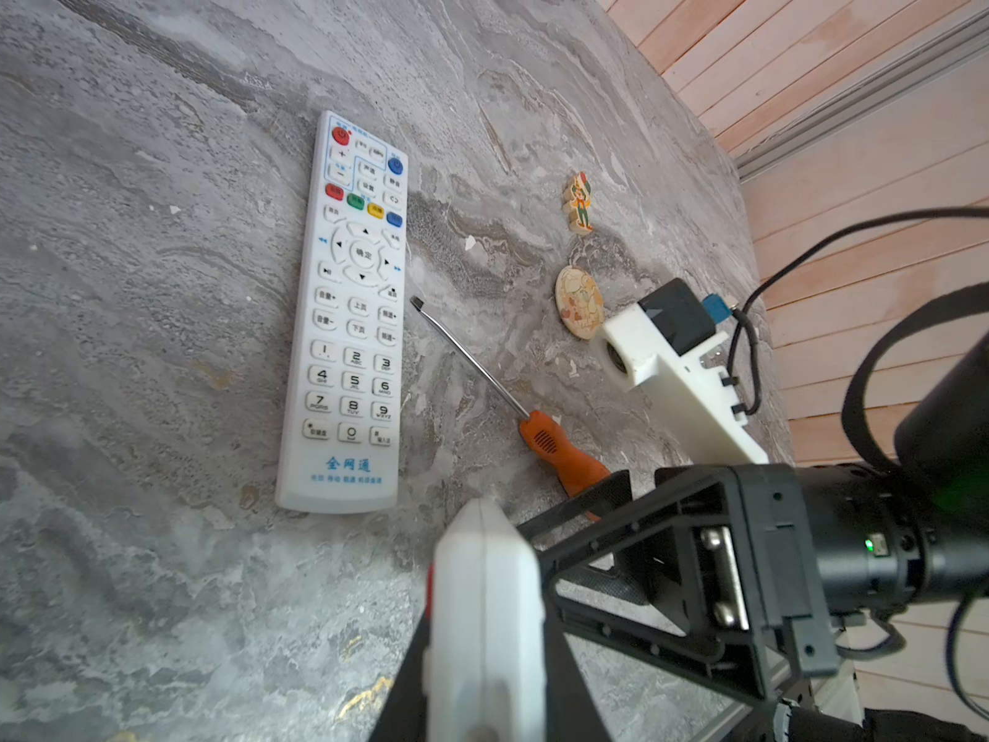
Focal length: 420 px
Operator: Suppose the camera were aimed squarely at the round wooden disc. Which way, right or left, should it pan to center the white remote control?
(A) left
(B) right
Robot: (A)
Operator: If the white remote control is to end up where the round wooden disc is now, must it go right or left in the camera view?
(A) right
(B) left
Robot: (A)
Operator: If an ultrasonic sensor beside the lens pinged both, which echo would return first: the round wooden disc or the white remote control?
(A) the round wooden disc
(B) the white remote control
Robot: (B)
